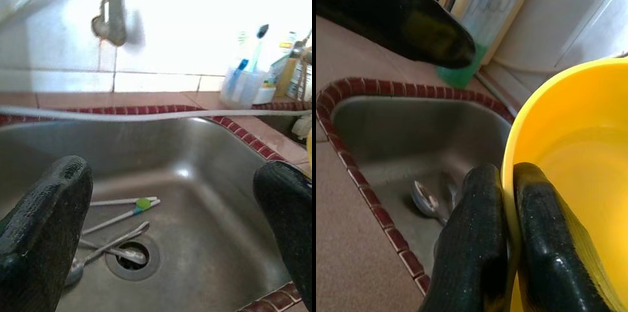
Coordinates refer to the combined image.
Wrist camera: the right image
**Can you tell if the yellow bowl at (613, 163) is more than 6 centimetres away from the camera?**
Yes

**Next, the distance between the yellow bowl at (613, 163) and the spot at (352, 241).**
15.8 centimetres

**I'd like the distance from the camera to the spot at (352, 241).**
16.4 centimetres

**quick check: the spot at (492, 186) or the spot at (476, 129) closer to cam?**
The spot at (492, 186)

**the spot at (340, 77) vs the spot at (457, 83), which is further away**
The spot at (457, 83)

